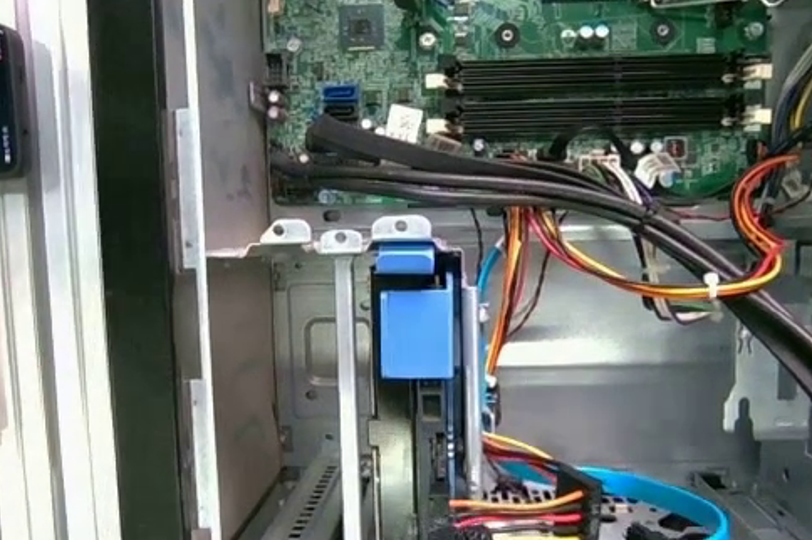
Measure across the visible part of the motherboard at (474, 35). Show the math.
True size ≈ 24.7 cm
Edges: (264, 30), (767, 42)
Size in pixels = √((767 − 264)² + (42 − 30)²) = 503 px
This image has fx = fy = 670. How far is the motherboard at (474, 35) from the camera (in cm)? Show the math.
Distance from the camera = focal length × true size ÷ size in pixels = 670 × 24.7 ÷ 503 = 32.9 cm
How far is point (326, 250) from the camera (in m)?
0.20
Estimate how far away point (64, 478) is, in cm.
37.5
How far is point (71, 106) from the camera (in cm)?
35.5
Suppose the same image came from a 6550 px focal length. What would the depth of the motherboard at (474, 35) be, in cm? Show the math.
Distance from the camera = focal length × true size ÷ size in pixels = 6550 × 24.7 ÷ 503 = 321.6 cm
